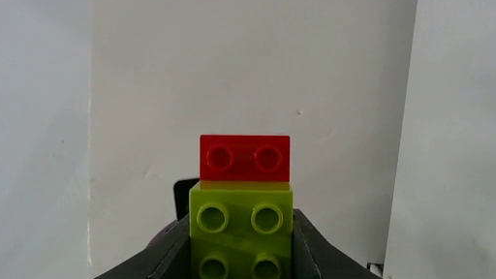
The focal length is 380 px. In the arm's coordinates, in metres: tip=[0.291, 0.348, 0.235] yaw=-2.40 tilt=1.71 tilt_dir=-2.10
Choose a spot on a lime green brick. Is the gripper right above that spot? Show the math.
Lime green brick: pixel (241, 220)
Spot straight below the gripper: right of the image
Offset right in the image: about -0.010 m
Offset up in the image: about -0.032 m
Image right, in the arm's axes = (cos(yaw), sin(yaw)) = (cos(-2.40), sin(-2.40)) = (-0.737, -0.675)
Image up, in the arm's axes = (-sin(yaw), cos(yaw)) = (0.675, -0.737)
Move = offset right * image right + offset up * image up = -0.010 * (-0.737, -0.675) + (-0.032) * (0.675, -0.737) = (-0.014, 0.030) m
Goal = tip + move = (0.291, 0.348) + (-0.014, 0.030) = (0.277, 0.378) m
Length of the move = sqrt((-0.014)^2 + 0.030^2) = 0.033 m
Lined up (within 0.02 m)? 0.033 >= 0.02, so no
